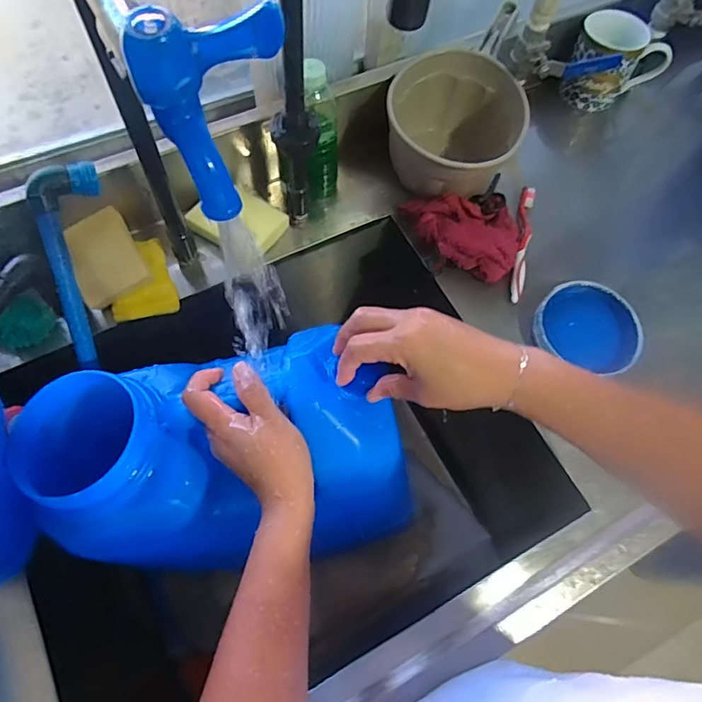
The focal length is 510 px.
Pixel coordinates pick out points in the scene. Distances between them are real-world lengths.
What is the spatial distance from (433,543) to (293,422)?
572 mm

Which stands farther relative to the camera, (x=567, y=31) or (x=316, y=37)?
(x=567, y=31)

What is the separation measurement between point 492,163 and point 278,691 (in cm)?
54.1

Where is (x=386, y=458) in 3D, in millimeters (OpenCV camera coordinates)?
(31, 95, 448)

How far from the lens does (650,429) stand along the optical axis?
347mm

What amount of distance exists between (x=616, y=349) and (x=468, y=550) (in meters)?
0.443

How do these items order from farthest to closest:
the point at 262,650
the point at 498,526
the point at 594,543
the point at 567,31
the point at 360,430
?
the point at 498,526
the point at 567,31
the point at 594,543
the point at 360,430
the point at 262,650

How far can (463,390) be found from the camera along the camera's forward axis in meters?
0.357

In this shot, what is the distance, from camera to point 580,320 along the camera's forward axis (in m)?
0.612

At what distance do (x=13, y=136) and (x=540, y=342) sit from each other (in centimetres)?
68.3

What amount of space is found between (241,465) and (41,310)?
34.8 cm

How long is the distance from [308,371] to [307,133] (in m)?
0.272

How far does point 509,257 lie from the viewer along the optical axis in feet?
2.013

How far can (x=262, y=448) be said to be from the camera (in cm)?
37.8

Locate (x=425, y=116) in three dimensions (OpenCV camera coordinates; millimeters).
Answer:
(104, -326, 705)

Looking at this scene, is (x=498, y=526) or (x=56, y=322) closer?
(x=56, y=322)

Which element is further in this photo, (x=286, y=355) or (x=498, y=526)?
(x=498, y=526)

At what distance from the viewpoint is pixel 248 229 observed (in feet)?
2.106

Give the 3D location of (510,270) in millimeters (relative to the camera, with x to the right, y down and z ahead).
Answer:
(198, -100, 630)

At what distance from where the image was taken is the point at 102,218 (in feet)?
1.888

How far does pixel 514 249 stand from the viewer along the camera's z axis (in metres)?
0.626

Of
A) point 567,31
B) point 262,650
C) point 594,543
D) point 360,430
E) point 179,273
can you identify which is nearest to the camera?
point 262,650

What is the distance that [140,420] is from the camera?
0.431m
